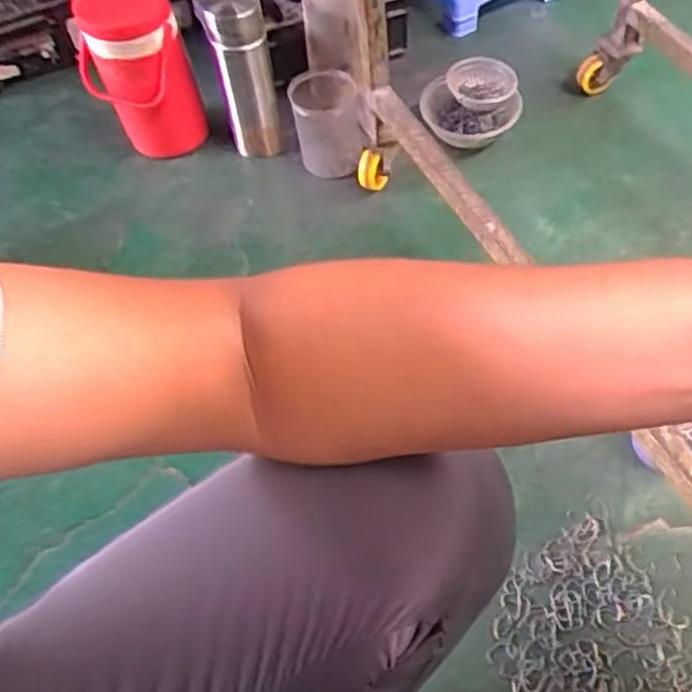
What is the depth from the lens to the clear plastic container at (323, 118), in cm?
116.8
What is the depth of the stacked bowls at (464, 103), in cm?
125.2
